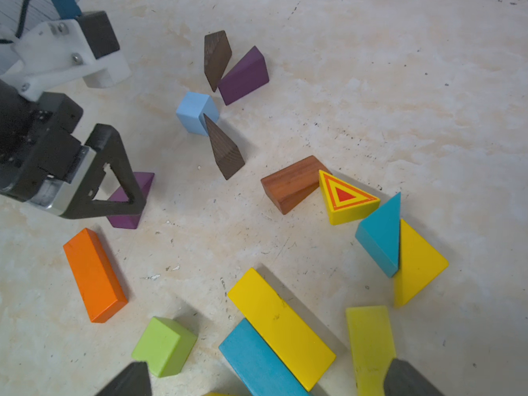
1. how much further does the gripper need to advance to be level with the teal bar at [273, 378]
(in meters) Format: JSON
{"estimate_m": 0.057}
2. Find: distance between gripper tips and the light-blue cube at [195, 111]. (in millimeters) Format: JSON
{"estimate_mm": 246}
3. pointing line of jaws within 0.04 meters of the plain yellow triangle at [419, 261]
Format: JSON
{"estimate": false}
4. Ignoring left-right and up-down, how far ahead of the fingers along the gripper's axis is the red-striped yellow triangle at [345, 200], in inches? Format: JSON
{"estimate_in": 5.1}
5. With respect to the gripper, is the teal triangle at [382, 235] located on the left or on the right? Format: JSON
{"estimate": "right"}
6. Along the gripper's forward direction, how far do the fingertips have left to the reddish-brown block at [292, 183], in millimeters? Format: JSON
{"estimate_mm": 158}
